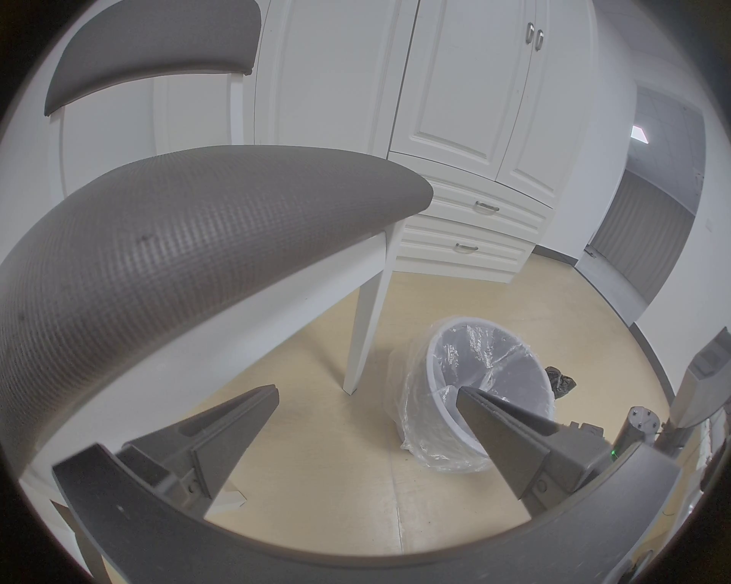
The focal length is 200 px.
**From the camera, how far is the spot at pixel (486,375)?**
29.9 cm

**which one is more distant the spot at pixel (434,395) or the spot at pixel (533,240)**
The spot at pixel (533,240)

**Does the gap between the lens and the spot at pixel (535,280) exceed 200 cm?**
No

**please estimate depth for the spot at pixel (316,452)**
31.6 cm

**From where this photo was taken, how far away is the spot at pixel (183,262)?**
3.4 cm

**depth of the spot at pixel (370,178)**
9.4 cm

